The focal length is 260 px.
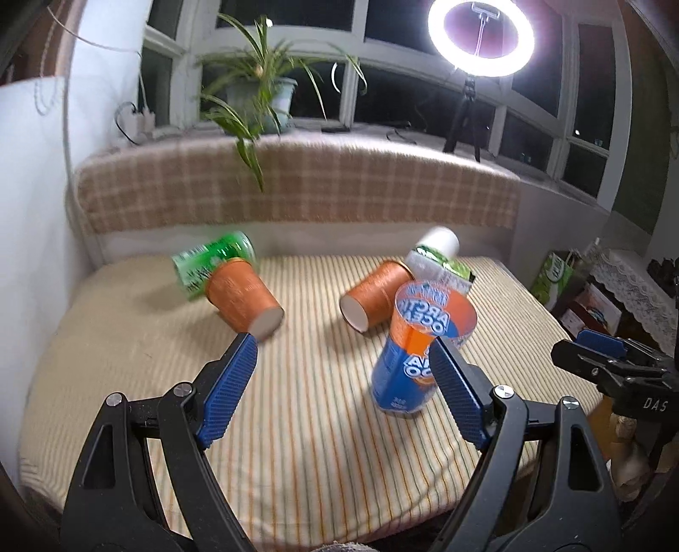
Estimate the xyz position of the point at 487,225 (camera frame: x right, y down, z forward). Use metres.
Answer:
(0.342, -0.103, 0.528)

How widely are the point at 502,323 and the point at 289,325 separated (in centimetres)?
34.6

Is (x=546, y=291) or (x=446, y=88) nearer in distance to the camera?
(x=546, y=291)

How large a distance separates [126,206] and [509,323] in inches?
27.74

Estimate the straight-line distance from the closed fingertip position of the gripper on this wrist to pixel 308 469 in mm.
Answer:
152

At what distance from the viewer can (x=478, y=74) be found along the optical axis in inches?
16.25

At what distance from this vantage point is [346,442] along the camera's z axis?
8.22 inches

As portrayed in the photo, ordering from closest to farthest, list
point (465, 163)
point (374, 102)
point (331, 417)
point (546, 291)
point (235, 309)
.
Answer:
point (331, 417)
point (235, 309)
point (465, 163)
point (546, 291)
point (374, 102)

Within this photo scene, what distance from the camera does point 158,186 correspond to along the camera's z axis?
1.123 ft

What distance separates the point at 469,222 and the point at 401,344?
439 millimetres

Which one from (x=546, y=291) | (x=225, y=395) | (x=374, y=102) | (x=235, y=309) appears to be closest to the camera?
(x=225, y=395)

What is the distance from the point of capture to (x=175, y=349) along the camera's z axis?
26.2 centimetres

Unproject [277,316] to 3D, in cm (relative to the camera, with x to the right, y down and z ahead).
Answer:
(-7.2, 5.4, 29.3)

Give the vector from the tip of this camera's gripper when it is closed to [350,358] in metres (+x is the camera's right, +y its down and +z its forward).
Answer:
(0.013, 0.068, 0.162)

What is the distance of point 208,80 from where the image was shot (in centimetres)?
82.3

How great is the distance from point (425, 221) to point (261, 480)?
1.612 ft

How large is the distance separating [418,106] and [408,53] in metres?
0.29

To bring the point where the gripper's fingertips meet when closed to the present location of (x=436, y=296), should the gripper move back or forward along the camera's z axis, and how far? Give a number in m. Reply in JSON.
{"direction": "forward", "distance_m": 0.069}

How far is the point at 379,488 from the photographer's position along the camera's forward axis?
0.17 m

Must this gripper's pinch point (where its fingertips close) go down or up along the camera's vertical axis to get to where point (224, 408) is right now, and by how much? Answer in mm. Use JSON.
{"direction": "down", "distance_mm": 21}

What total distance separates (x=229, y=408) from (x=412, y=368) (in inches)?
5.52

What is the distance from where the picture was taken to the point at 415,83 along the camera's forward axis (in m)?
1.00

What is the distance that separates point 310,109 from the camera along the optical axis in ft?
3.29

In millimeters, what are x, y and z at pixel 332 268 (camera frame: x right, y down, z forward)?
(-11, -3, 441)

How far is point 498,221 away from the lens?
0.53m

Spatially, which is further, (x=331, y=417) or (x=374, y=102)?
(x=374, y=102)
